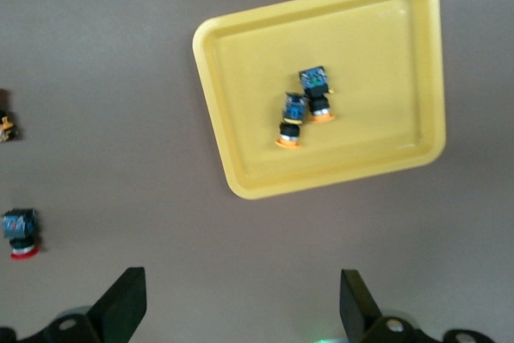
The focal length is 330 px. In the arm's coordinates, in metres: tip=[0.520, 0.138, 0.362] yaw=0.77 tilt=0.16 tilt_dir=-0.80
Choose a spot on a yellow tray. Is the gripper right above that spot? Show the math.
Yellow tray: pixel (373, 34)
Going straight down, the gripper lands at: (259, 132)
Error right in the picture: about 0.167 m
Error up in the picture: about 0.140 m
Picture right, in the arm's axes = (cos(yaw), sin(yaw)) = (cos(0.77), sin(0.77)) = (0.718, 0.696)
Picture up, in the arm's axes = (-sin(yaw), cos(yaw)) = (-0.696, 0.718)
Move = error right * picture right + error up * picture up = 0.167 * (0.718, 0.696) + 0.140 * (-0.696, 0.718) = (0.022, 0.217) m
Target = tip + move = (0.520, 0.138) + (0.022, 0.217) = (0.542, 0.355) m
Length of the move = sqrt(0.022^2 + 0.217^2) = 0.218 m
Lined up (within 0.02 m)? 0.218 >= 0.02, so no
